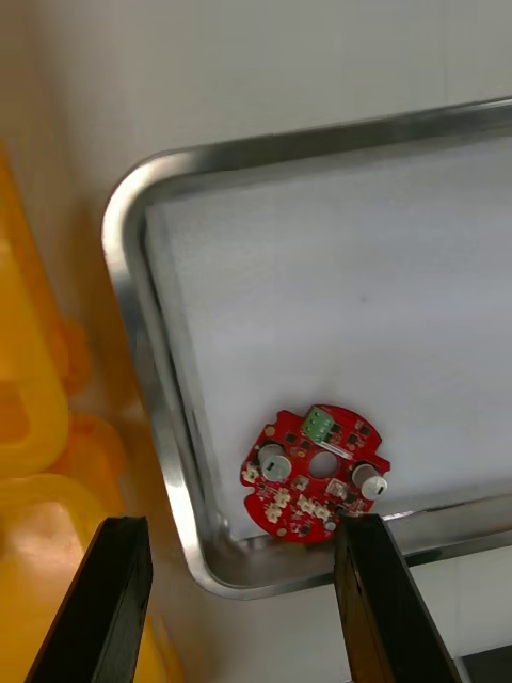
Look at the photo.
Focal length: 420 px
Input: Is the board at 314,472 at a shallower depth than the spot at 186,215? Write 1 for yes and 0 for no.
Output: 0
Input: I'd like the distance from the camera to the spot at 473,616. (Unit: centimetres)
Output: It's roughly 32.8 centimeters from the lens.
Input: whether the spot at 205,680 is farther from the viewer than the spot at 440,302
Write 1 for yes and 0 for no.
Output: 1
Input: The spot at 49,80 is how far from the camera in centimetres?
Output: Estimated at 19.1 centimeters.
